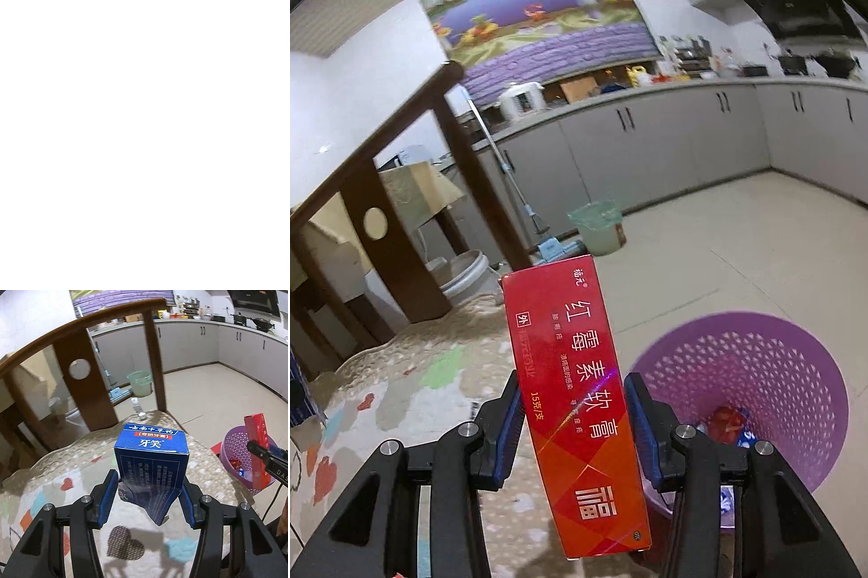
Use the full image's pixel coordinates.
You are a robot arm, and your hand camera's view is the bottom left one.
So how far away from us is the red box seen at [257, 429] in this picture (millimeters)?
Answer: 163 mm
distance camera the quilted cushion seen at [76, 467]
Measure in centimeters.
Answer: 34.3 cm
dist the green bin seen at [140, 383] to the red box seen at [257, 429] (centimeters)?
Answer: 121.0 cm
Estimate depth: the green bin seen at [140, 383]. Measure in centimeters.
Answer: 125.2 cm
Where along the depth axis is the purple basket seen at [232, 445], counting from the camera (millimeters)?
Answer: 404 mm
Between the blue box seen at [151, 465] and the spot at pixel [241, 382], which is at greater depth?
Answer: The spot at pixel [241, 382]
